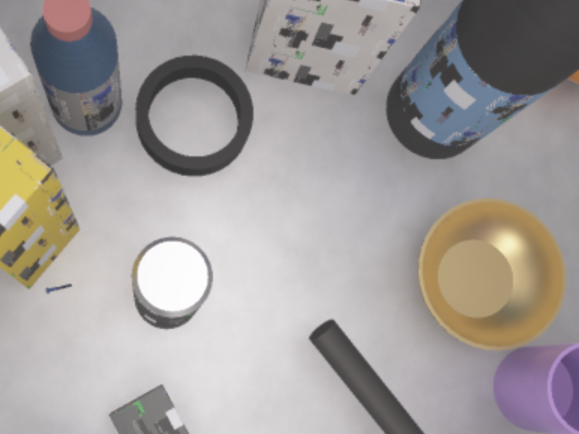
[INFO] the bowl at (492, 274) distance from lens: 67.5 cm
[INFO] closest to lens, the bottle at (77, 63) or the spot at pixel (237, 96): the bottle at (77, 63)
[INFO] the spot at pixel (477, 12) z-depth: 51.0 cm
[INFO] viewer distance to the spot at pixel (527, 338): 63.4 cm
[INFO] est. distance the bottle at (77, 63) to the spot at pixel (413, 86): 26.3 cm
